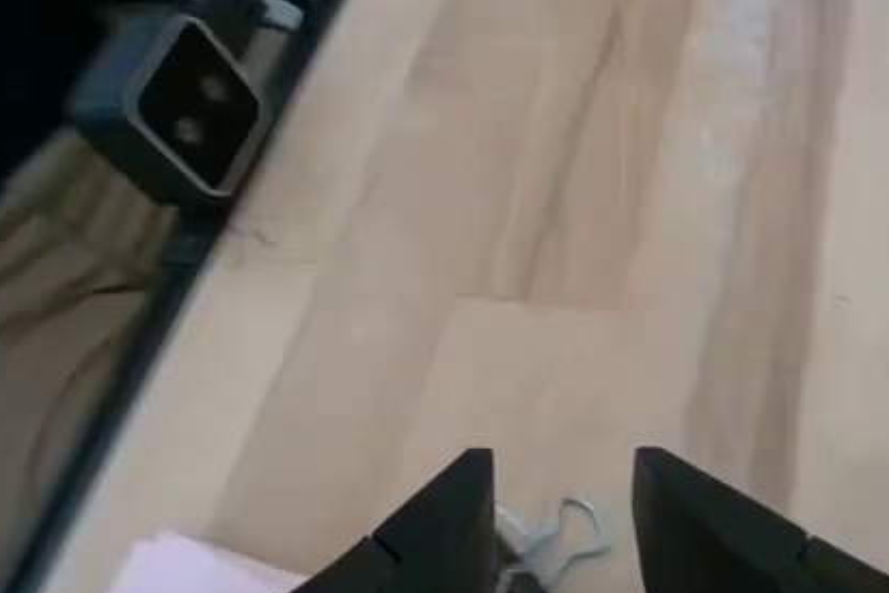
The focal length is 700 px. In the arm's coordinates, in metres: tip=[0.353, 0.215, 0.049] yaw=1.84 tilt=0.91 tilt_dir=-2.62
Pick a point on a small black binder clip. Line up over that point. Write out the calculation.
Small black binder clip: pixel (529, 591)
Where the gripper would land: (619, 560)
Offset right in the image ≈ -0.019 m
Offset up in the image ≈ -0.007 m
Image right, in the arm's axes = (cos(yaw), sin(yaw)) = (cos(1.84), sin(1.84)) = (-0.266, 0.964)
Image up, in the arm's axes = (-sin(yaw), cos(yaw)) = (-0.964, -0.266)
Move = offset right * image right + offset up * image up = -0.019 * (-0.266, 0.964) + (-0.007) * (-0.964, -0.266) = (0.012, -0.016) m
Goal = tip + move = (0.353, 0.215) + (0.012, -0.016) = (0.365, 0.199) m
Length of the move = sqrt(0.012^2 + (-0.016)^2) = 0.02000 m
Lined up already (within 0.02 m)? 0.02000 >= 0.02, so no
